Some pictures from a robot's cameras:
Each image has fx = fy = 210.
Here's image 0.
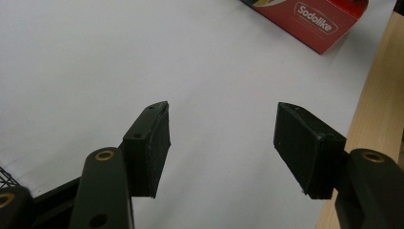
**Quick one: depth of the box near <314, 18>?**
23.0 cm

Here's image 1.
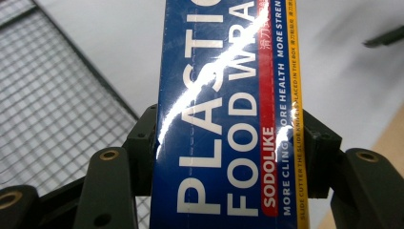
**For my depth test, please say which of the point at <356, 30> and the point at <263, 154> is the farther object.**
The point at <356, 30>

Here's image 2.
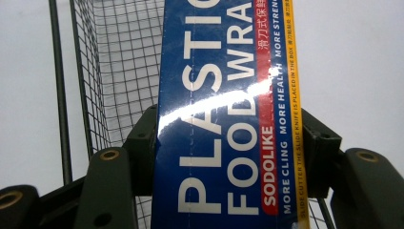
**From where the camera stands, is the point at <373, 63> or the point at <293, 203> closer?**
The point at <293, 203>

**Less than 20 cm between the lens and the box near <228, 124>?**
Yes

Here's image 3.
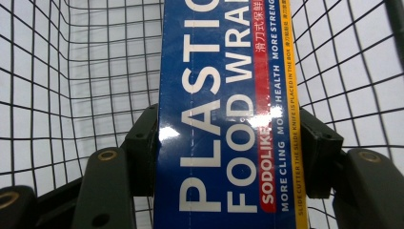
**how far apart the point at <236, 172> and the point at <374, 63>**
15.8 cm

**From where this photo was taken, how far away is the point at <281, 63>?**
8.3 cm

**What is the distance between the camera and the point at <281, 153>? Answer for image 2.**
7.4 cm

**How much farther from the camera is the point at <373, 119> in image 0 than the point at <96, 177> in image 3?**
18.6 cm

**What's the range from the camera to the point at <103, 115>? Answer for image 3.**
15.5 cm

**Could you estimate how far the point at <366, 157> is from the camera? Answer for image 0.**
6.7 cm

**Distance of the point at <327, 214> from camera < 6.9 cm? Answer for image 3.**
No

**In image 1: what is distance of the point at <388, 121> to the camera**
28.5 cm

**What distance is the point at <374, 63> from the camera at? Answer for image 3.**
15.7 cm

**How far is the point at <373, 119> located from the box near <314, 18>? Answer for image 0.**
14.1 cm

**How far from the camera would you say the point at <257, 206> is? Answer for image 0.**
16.6 cm

